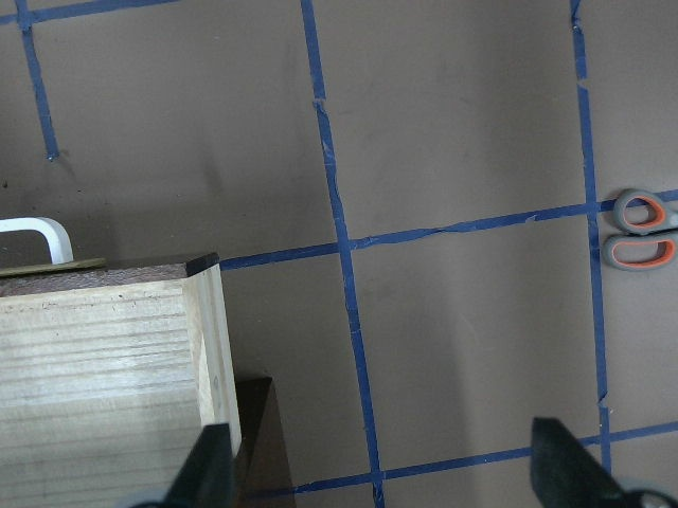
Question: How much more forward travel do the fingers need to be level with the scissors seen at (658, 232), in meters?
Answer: Something like 0.322 m.

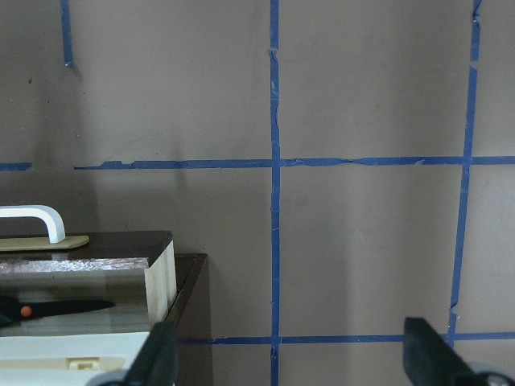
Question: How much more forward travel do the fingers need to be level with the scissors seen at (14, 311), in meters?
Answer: Something like 0.185 m.

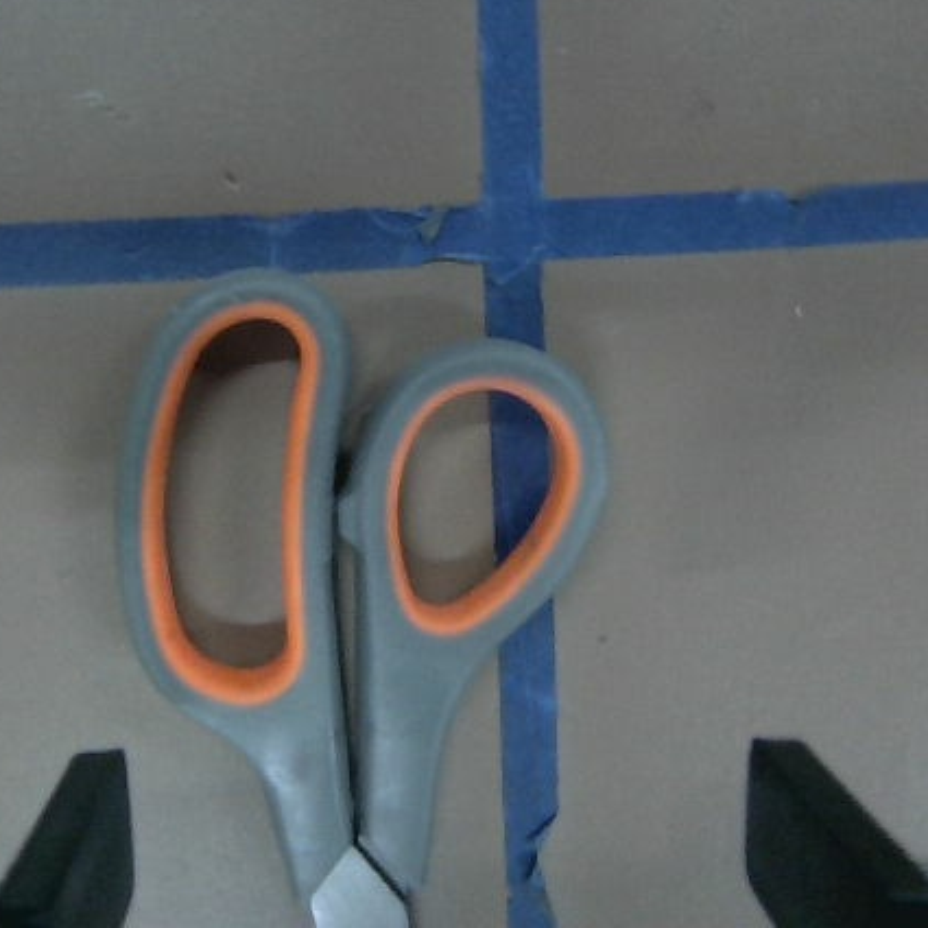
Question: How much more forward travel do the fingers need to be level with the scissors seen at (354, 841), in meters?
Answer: Something like 0.010 m.

